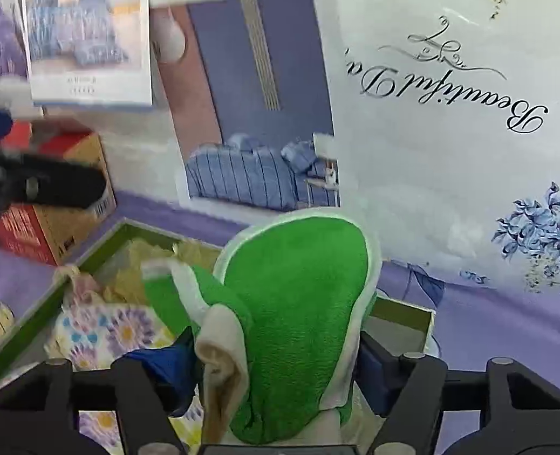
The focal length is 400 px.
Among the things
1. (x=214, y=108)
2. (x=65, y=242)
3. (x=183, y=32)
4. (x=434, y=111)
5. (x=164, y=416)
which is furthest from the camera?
(x=65, y=242)

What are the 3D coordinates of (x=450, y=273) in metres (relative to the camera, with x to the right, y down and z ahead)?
(0.158, 0.042, 0.349)

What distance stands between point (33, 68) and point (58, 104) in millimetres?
65

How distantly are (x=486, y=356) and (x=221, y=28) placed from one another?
0.339 metres

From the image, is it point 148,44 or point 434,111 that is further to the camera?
point 148,44

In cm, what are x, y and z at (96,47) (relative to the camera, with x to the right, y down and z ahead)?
(-18.2, -18.0, 34.1)

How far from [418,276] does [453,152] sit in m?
0.128

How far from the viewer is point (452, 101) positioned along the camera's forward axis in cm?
26.6

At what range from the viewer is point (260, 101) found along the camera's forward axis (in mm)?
319

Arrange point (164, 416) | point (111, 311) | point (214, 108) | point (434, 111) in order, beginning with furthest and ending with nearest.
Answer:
point (214, 108), point (434, 111), point (111, 311), point (164, 416)

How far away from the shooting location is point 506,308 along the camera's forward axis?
0.317m

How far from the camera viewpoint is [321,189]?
352 mm

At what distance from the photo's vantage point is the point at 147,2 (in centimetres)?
29.7

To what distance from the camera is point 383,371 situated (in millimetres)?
93

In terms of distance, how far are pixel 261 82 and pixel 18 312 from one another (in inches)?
12.84

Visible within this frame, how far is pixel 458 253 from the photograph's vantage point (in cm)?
33.7

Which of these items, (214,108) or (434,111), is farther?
(214,108)

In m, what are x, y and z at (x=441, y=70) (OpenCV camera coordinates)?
(0.115, -0.113, 0.257)

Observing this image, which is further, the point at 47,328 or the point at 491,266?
the point at 491,266

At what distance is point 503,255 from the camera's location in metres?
0.316

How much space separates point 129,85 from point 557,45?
1.177 ft

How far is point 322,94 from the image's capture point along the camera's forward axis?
28.4cm

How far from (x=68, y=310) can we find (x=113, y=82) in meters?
0.228
